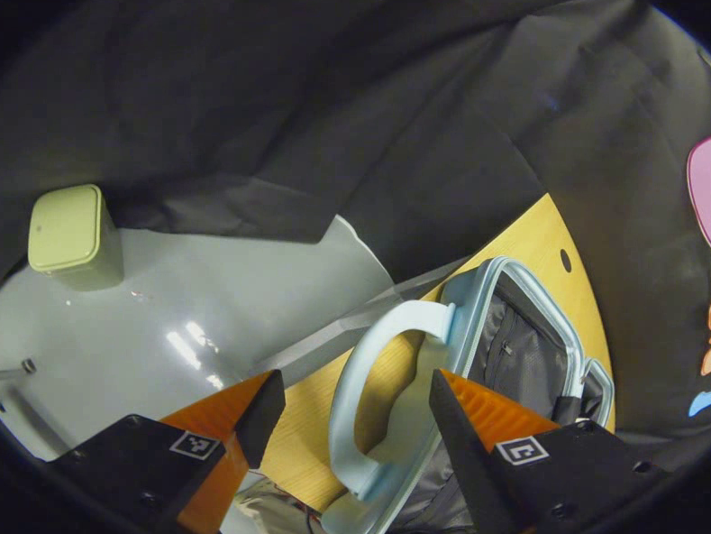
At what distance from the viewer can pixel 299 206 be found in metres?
0.873

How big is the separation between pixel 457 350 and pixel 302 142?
0.647 meters

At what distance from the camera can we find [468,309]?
180 mm

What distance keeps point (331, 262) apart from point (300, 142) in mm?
597

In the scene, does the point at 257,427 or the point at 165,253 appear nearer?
the point at 257,427

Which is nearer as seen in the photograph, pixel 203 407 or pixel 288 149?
pixel 203 407

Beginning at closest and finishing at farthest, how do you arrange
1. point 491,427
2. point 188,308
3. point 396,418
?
point 491,427 < point 396,418 < point 188,308

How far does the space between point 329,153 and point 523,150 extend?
0.492 meters

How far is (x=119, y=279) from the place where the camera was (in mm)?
678

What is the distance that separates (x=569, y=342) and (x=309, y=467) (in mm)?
300

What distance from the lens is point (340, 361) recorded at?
17.9cm

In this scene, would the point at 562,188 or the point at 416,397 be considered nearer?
the point at 416,397

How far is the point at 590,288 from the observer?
0.565 m

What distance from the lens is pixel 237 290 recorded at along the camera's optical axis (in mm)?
913

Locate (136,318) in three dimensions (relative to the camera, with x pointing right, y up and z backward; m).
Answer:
(-0.683, -0.187, -0.696)

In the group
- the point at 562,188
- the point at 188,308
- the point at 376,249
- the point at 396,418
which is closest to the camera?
the point at 396,418

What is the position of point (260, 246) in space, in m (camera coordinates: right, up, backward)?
(-0.342, 0.082, -1.000)

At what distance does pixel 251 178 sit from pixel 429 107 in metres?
0.510

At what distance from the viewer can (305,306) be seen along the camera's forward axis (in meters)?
1.019

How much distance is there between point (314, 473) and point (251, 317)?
0.831 meters

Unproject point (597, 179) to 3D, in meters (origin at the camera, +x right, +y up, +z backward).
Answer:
(0.533, 0.218, -0.442)

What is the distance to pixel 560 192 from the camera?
1.765ft

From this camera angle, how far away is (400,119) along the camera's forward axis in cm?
62.9
